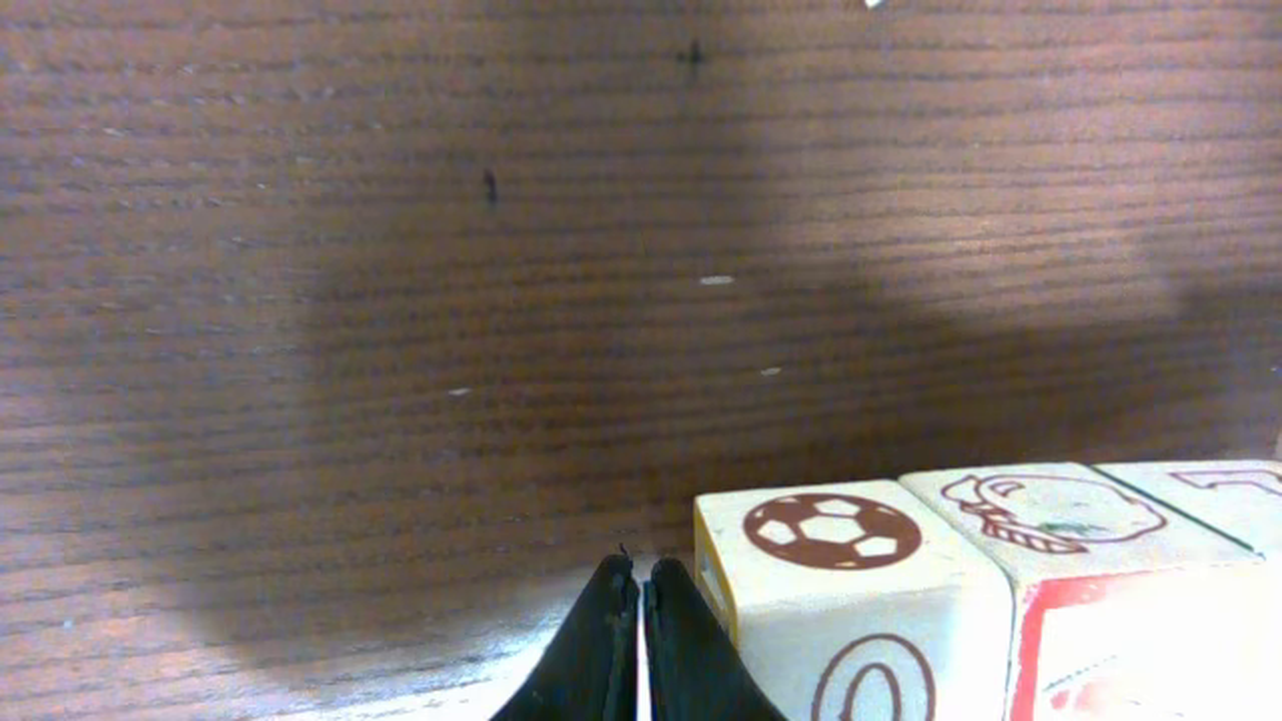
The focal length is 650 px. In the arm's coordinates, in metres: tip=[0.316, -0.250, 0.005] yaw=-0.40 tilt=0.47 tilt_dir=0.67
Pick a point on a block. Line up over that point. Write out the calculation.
Block: pixel (856, 597)
Spot straight below the gripper: (621, 563)
Gap right in the picture ≈ 0.020 m
Gap up in the picture ≈ 0.007 m (as if seen from straight overhead; perspective puts the point's pixel below the landing spot)
Picture right, in the arm's axes = (cos(yaw), sin(yaw)) = (cos(-0.40), sin(-0.40)) = (0.921, -0.389)
Picture up, in the arm's axes = (-sin(yaw), cos(yaw)) = (0.389, 0.921)
Move = gap right * picture right + gap up * picture up = 0.020 * (0.921, -0.389) + 0.007 * (0.389, 0.921) = (0.021, -0.001) m
New position = tip + move = (0.316, -0.250) + (0.021, -0.001) = (0.337, -0.251) m
Distance to move = sqrt(0.021^2 + (-0.001)^2) = 0.021 m
Lined up before the move (within 0.02 m)? 0.021 >= 0.02, so no
